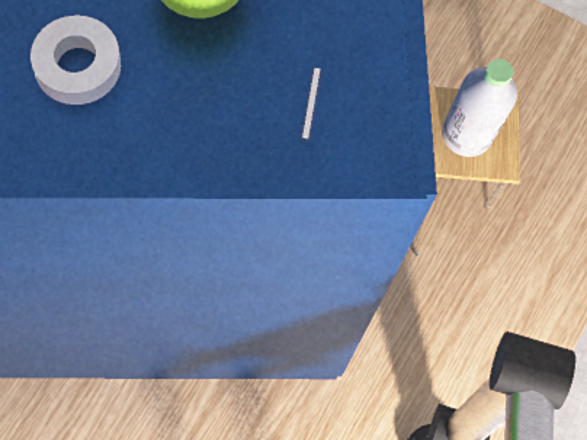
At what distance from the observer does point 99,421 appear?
135.3 cm

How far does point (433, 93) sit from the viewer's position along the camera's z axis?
1.409 meters

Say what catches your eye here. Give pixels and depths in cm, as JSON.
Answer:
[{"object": "bottle", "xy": [480, 109], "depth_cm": 126.7}]

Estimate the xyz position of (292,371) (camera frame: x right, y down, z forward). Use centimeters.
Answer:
(-0.1, 19.1, 134.3)

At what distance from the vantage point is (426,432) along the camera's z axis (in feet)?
4.408

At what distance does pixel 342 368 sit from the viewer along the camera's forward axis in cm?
134.6

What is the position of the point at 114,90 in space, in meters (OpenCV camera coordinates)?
(-0.137, -0.099, 0.806)

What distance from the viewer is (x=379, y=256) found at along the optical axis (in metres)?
0.916

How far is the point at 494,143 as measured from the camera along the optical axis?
4.558ft

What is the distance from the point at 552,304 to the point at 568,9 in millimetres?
1115

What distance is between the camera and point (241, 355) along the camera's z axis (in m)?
1.256

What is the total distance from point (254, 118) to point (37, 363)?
614mm

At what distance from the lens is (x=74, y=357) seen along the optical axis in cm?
126.0
